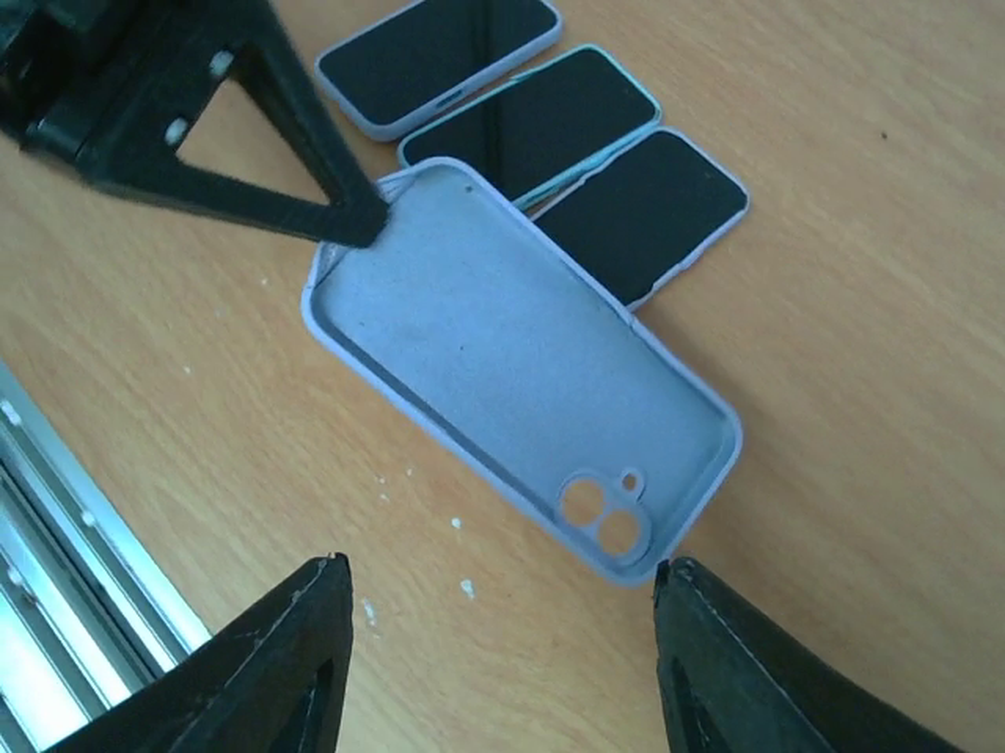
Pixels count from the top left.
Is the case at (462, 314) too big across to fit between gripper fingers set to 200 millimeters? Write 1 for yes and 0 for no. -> 0
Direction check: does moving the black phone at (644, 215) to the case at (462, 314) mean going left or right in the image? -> left
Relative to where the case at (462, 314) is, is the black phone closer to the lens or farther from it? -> farther
